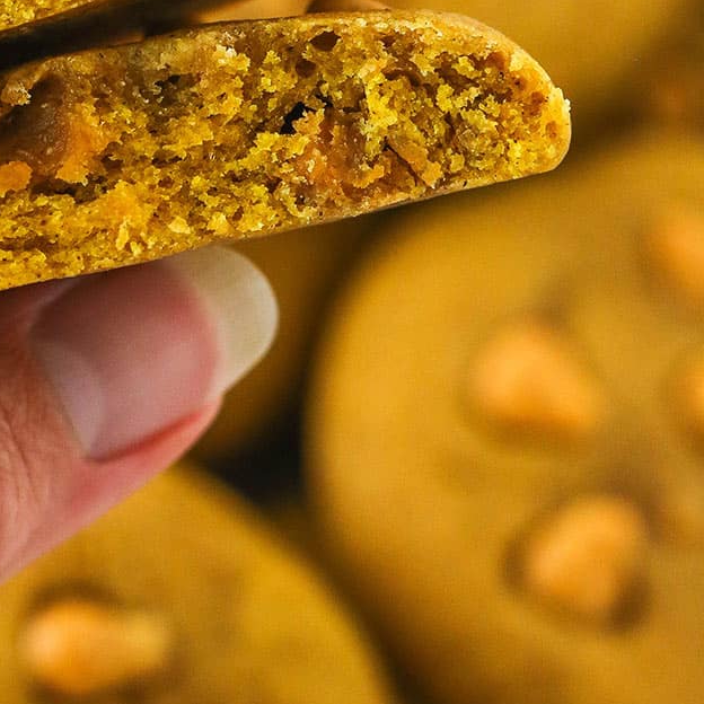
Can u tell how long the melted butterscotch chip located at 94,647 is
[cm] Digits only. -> 1.4
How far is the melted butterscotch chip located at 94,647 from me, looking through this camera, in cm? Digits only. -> 22.7
